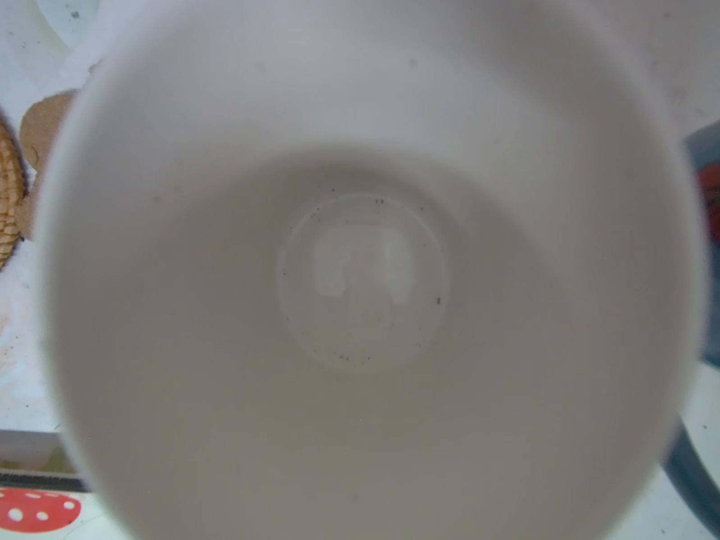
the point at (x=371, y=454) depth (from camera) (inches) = 3.9
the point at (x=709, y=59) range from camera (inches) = 6.1
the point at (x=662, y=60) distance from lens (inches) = 6.1
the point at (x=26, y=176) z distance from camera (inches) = 5.9
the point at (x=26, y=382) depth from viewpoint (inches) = 6.1
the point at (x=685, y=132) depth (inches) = 6.1
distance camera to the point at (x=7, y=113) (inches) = 5.9
